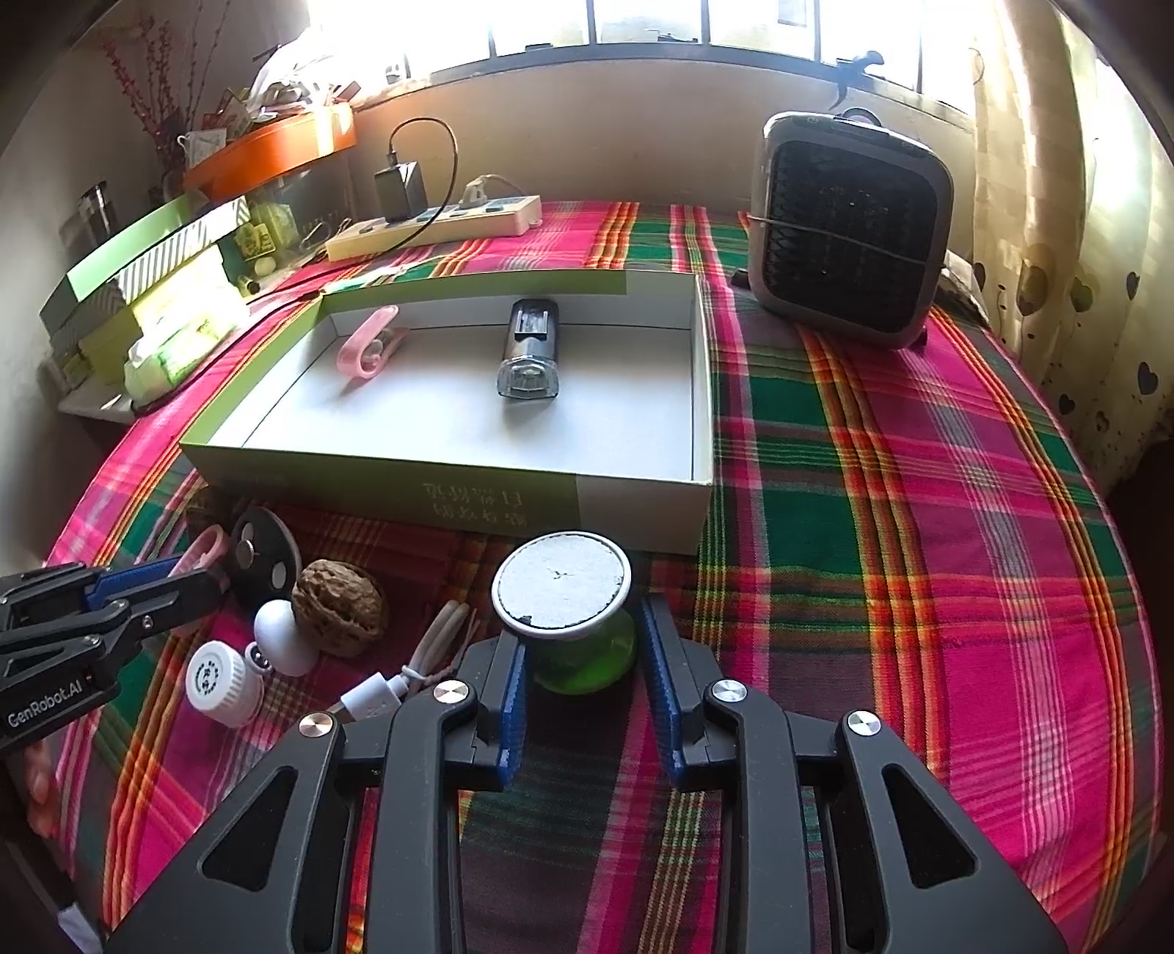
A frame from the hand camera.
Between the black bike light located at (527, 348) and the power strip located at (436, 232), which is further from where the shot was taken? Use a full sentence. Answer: Comparing the black bike light located at (527, 348) and the power strip located at (436, 232), the more distant object is the power strip.
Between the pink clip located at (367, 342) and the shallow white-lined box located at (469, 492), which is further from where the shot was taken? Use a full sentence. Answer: Comparing the pink clip located at (367, 342) and the shallow white-lined box located at (469, 492), the more distant object is the pink clip.
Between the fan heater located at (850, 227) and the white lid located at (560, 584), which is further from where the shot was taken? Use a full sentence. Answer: Comparing the fan heater located at (850, 227) and the white lid located at (560, 584), the more distant object is the fan heater.
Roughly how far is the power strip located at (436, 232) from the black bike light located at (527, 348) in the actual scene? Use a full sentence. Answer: A straight line from the power strip located at (436, 232) to the black bike light located at (527, 348) would be 30.7 cm long.
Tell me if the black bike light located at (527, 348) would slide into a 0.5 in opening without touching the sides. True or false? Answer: False
